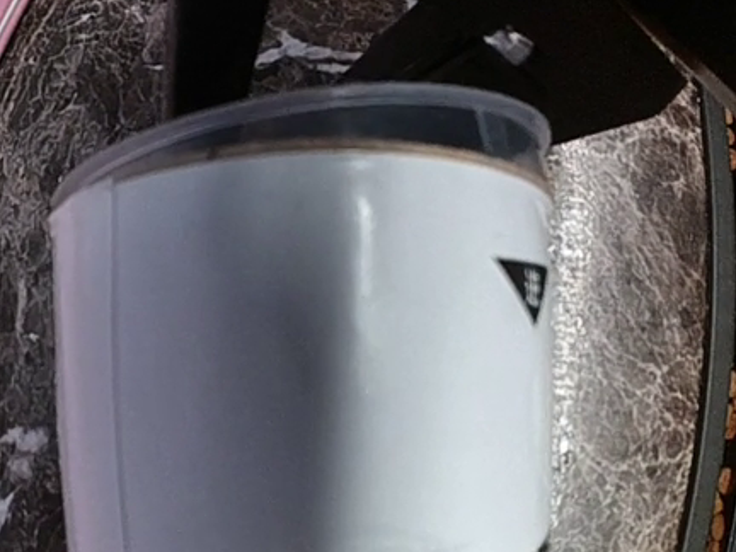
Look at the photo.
how far is the point at 169,392 from the point at 559,79 in real life about 6 cm
how far is the point at 585,338 from the point at 181,322 in real life about 13 cm
how far is the point at 631,94 from the point at 191,488 in real life about 7 cm
Does the point at 191,488 fall at a range of less than 3 cm from the camera? True or false? false
is the point at 101,79 further away than 30 cm from cam
True or false? false
